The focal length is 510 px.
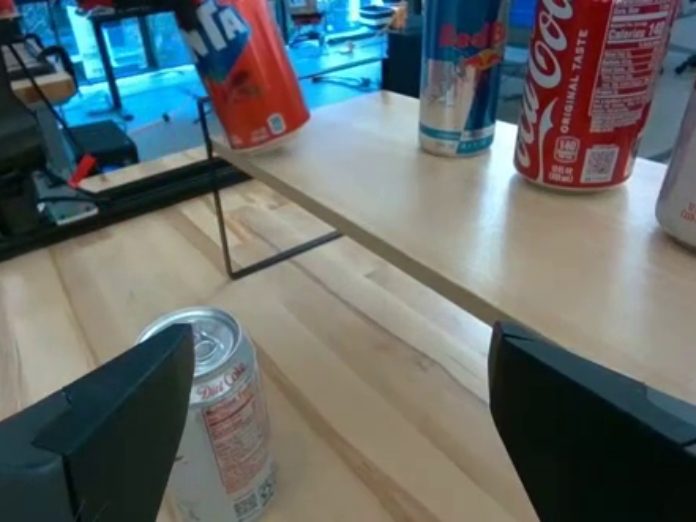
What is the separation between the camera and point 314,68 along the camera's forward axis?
440.9cm

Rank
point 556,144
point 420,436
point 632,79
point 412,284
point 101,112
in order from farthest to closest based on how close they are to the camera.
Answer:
point 101,112 > point 412,284 > point 420,436 > point 556,144 > point 632,79

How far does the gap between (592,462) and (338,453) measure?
0.28 meters

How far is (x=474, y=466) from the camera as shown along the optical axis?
0.33 meters

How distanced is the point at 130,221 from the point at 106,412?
62.3 centimetres

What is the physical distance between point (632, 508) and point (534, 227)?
0.22 meters

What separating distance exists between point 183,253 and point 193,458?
34.7 cm

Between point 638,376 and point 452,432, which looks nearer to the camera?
point 638,376

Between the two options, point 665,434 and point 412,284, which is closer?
point 665,434

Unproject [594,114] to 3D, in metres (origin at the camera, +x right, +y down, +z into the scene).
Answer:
(0.127, -0.077, 0.279)

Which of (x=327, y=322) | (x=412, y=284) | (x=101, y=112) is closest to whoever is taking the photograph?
(x=327, y=322)

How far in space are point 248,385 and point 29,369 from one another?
0.27 meters

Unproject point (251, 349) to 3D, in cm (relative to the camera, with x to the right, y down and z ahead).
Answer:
(-5.0, 4.6, 26.0)

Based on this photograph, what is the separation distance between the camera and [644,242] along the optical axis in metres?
0.27

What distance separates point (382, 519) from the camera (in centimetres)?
29.8

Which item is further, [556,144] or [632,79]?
[556,144]

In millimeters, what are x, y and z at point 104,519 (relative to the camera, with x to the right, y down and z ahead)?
(-32, 34, 63)

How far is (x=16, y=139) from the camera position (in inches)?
19.81

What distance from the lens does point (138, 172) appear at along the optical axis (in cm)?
73.1

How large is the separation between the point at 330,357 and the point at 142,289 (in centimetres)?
22.0

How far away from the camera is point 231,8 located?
1.058 feet

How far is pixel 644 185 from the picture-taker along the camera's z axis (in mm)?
318

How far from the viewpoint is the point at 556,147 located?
0.30 metres
